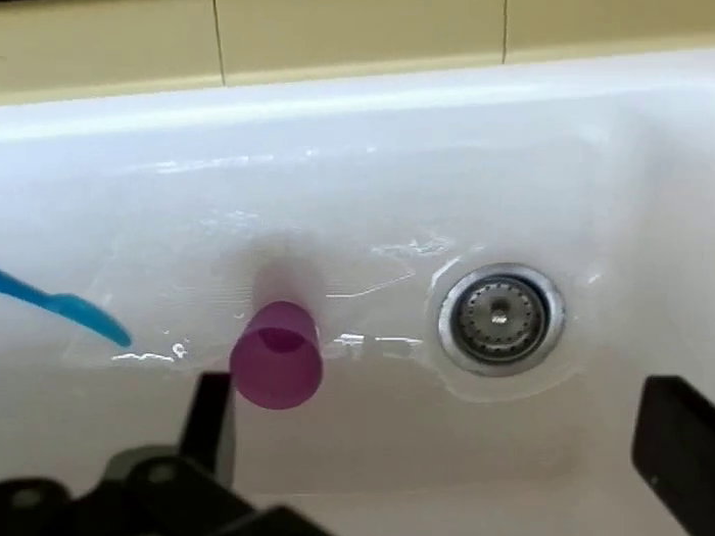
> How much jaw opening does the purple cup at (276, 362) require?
0.079 meters
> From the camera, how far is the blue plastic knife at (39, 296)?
0.683 meters
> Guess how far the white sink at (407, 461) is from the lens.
0.742 meters
